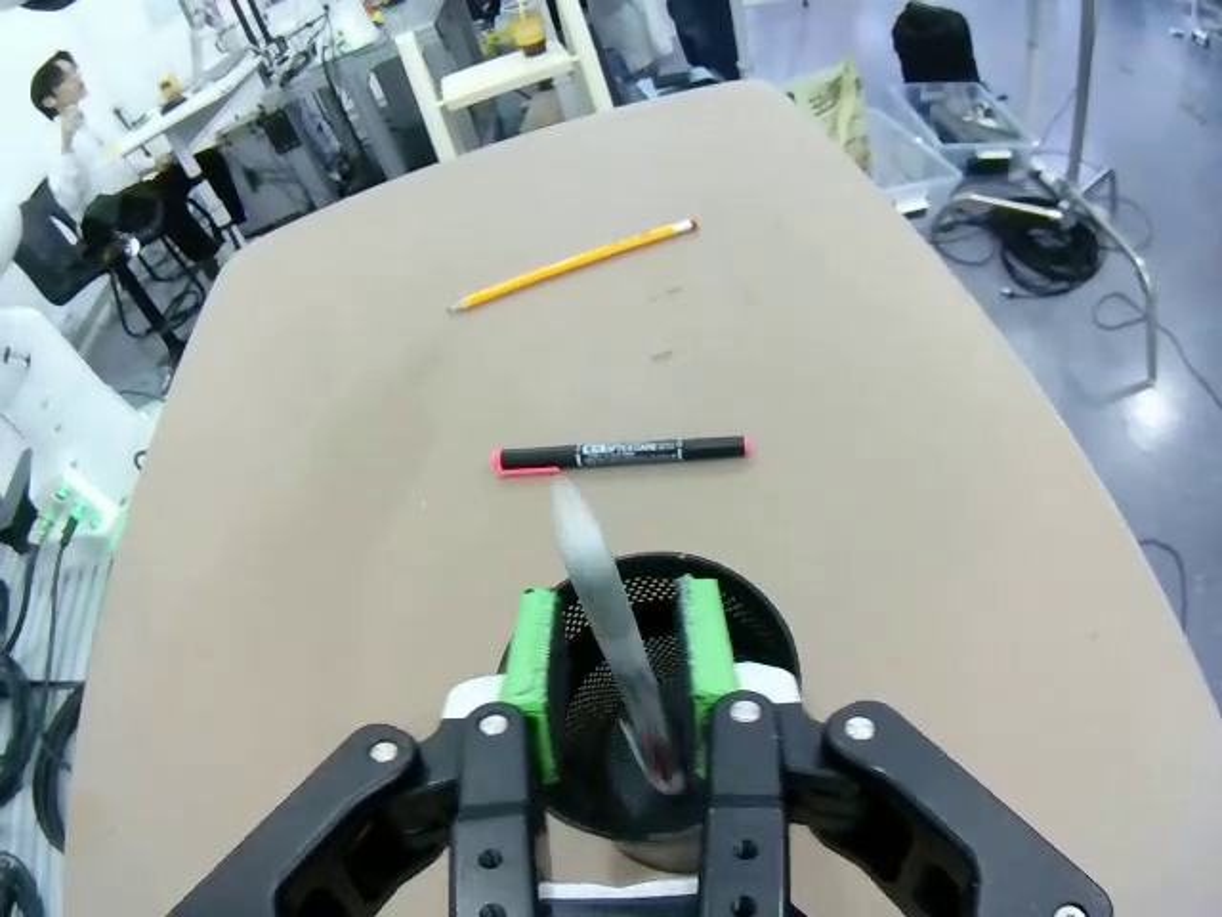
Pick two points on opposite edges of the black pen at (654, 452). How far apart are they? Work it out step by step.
Actual span ≈ 13.3 cm
Edges: (493, 464), (750, 445)
Span in the image = √((750 − 493)² + (464 − 445)²) = 258 px
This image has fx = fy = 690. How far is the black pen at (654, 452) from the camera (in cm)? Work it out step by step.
Distance = focal length × actual span ÷ span in the image = 690 × 13.3 ÷ 258 = 35.6 cm
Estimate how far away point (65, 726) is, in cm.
48.5
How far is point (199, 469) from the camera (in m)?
0.43
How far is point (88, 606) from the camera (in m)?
0.59
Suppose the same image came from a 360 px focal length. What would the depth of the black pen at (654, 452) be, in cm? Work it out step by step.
Distance = focal length × actual span ÷ span in the image = 360 × 13.3 ÷ 258 = 18.6 cm
